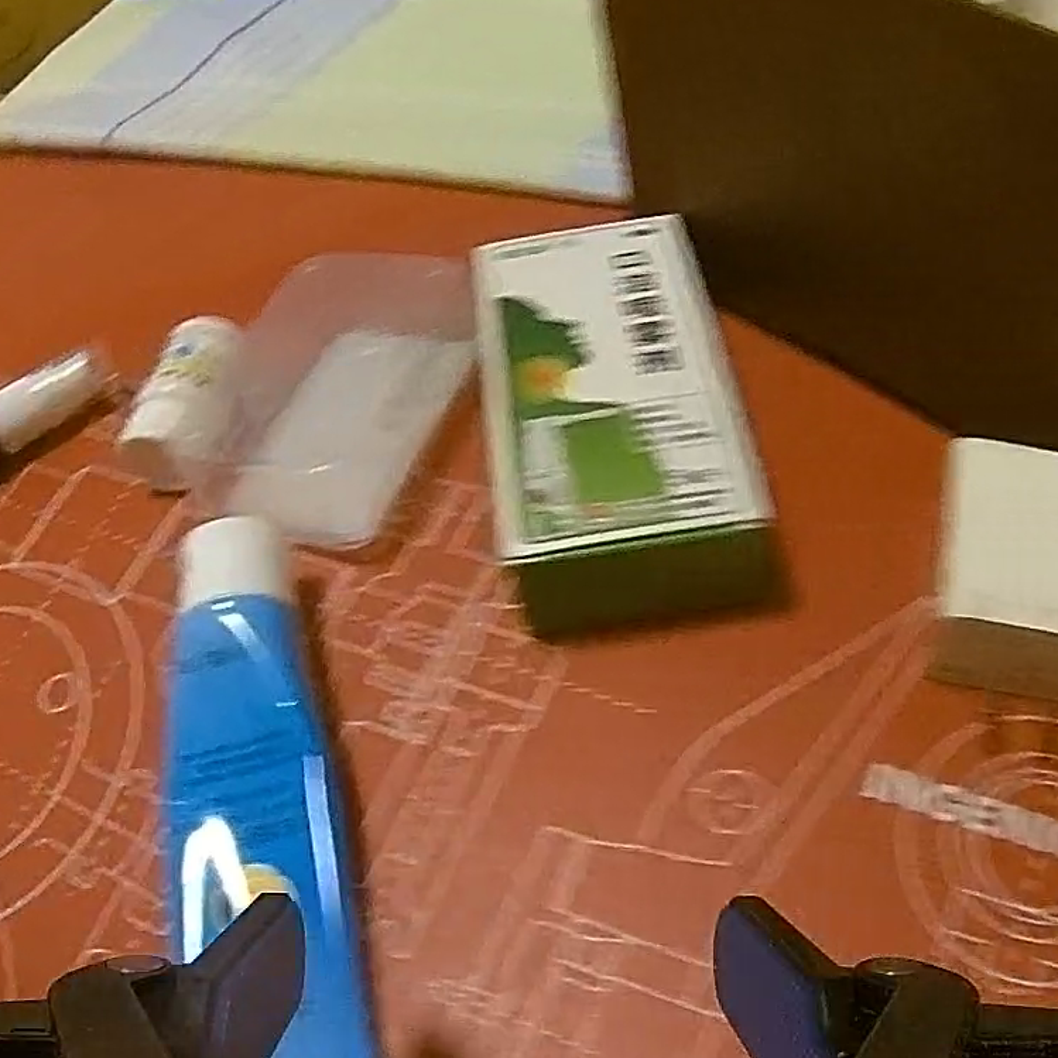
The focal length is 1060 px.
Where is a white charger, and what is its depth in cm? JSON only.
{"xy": [1031, 577], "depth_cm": 19.9}
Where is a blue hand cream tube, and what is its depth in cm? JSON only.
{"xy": [254, 807], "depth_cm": 21.9}
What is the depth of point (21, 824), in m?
0.242
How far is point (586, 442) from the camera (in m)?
0.231
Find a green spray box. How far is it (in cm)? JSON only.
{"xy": [632, 495], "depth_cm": 22.1}
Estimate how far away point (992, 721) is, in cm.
21.1
